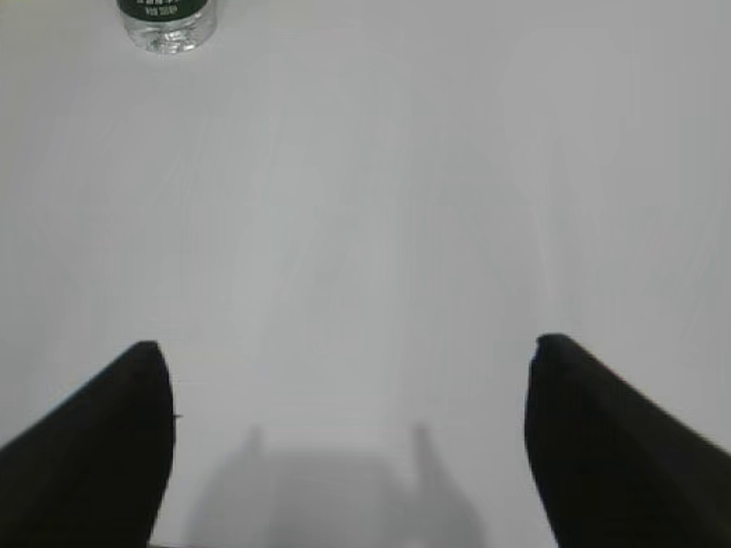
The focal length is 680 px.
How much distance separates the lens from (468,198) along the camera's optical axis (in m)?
0.366

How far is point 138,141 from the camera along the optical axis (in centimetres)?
38.2

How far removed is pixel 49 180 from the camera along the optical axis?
36.5 centimetres

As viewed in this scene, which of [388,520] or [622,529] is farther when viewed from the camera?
[388,520]

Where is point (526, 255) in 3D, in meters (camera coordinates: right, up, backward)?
(0.081, 0.009, -0.347)

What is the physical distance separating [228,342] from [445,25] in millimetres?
263

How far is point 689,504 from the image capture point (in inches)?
2.85

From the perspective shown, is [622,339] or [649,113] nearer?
[622,339]

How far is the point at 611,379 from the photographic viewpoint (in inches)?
3.99

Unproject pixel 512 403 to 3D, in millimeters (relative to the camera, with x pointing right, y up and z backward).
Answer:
(64, -57, -303)

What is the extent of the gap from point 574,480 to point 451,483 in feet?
0.620

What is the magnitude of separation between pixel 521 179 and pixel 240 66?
18.6 cm

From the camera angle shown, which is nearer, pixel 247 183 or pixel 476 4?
pixel 247 183

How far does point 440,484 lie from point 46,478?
0.224 meters

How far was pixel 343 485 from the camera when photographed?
28.1 centimetres

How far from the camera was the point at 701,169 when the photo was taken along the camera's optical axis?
15.05 inches

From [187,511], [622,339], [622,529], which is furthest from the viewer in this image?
[622,339]

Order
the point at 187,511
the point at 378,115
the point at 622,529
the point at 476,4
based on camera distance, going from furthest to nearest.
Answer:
the point at 476,4 > the point at 378,115 > the point at 187,511 > the point at 622,529

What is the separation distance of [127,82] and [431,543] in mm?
310

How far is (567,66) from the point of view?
42.8cm

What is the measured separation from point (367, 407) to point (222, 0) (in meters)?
0.308

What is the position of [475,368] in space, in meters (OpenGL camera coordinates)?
(0.049, -0.043, -0.312)

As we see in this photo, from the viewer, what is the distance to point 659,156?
15.23 inches
